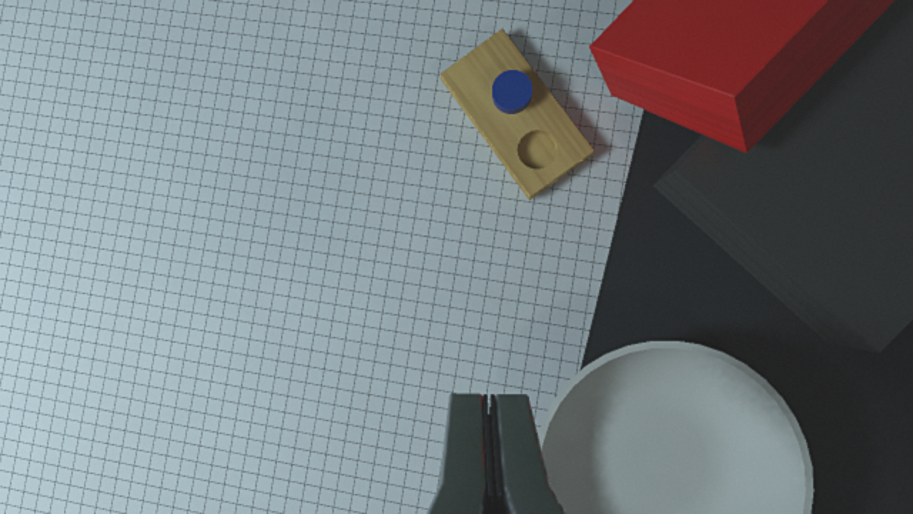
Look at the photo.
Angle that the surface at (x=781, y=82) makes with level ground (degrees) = 51
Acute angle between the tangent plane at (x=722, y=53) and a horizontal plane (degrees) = 39
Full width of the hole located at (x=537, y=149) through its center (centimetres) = 1.9
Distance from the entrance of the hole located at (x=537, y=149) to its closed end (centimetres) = 0.5
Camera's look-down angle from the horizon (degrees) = 84
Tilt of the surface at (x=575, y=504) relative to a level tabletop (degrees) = 42
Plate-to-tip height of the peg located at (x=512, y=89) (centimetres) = 0.7
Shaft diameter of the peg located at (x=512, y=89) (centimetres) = 1.9
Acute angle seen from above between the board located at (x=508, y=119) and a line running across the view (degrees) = 55
